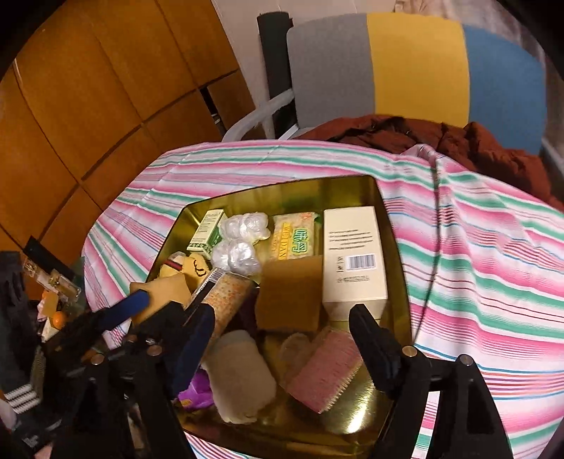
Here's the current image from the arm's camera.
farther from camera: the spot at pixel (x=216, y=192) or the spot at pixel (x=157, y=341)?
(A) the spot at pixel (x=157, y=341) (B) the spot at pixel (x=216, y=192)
B
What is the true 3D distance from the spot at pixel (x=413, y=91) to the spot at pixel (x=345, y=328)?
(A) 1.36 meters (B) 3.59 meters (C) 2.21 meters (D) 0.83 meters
D
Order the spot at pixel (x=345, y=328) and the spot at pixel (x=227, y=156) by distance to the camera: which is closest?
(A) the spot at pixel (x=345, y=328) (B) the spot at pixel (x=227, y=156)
A
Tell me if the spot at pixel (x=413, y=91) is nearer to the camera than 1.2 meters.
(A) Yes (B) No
A
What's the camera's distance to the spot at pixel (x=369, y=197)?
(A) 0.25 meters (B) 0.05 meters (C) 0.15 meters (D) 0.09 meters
A
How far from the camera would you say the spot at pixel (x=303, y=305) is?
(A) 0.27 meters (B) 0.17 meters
B
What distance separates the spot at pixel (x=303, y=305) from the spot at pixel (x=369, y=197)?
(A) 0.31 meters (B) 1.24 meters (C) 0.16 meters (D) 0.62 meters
C
